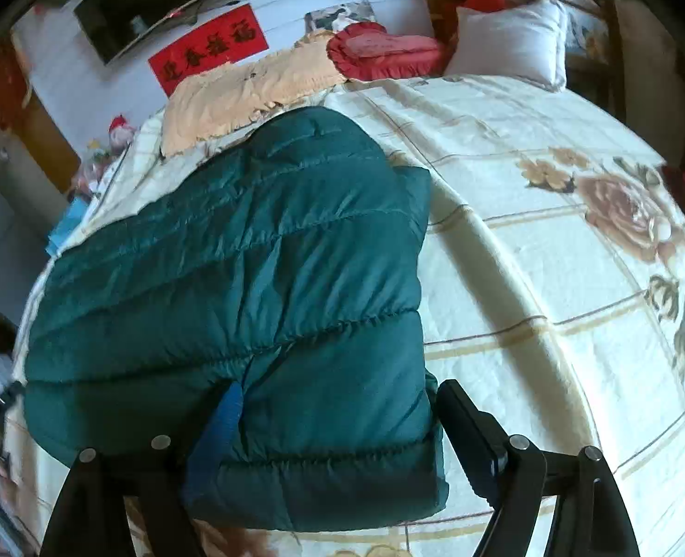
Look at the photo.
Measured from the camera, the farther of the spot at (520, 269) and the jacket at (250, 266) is the spot at (520, 269).
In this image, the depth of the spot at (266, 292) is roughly 0.111 metres.
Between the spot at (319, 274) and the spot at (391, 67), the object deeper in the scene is the spot at (391, 67).
